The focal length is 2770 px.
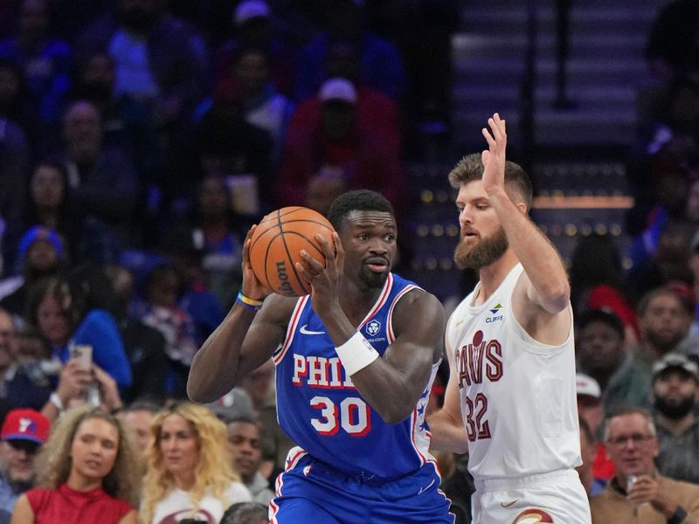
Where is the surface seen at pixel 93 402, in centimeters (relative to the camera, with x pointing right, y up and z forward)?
(-153, -84, 1659)

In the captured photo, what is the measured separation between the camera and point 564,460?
34.6 ft

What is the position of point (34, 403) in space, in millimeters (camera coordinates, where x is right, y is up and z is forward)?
(-1981, -888, 17391)

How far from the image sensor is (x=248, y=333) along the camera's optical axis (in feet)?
34.5

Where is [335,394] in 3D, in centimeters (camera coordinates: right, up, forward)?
(-5, -49, 1023)

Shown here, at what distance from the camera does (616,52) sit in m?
27.0

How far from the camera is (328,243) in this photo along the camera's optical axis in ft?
31.6

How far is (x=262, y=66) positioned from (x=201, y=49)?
1648 mm

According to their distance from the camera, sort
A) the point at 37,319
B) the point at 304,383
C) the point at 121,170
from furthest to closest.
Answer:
1. the point at 121,170
2. the point at 37,319
3. the point at 304,383

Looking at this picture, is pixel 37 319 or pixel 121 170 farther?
pixel 121 170

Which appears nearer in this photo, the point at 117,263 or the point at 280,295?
the point at 280,295

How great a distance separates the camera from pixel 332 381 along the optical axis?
402 inches

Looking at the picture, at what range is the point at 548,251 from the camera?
10016mm

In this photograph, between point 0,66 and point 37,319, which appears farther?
point 0,66

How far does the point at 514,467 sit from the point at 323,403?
861 mm

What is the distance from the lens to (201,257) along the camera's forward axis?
21.0 metres

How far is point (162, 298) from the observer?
20.0 meters

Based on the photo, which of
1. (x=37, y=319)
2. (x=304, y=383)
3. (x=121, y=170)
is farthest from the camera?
(x=121, y=170)

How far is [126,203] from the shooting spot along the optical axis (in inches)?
864

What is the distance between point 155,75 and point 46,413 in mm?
7800

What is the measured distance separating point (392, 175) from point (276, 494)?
11.0m

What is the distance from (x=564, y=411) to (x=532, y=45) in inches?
550

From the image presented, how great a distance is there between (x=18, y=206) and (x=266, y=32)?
3392 millimetres
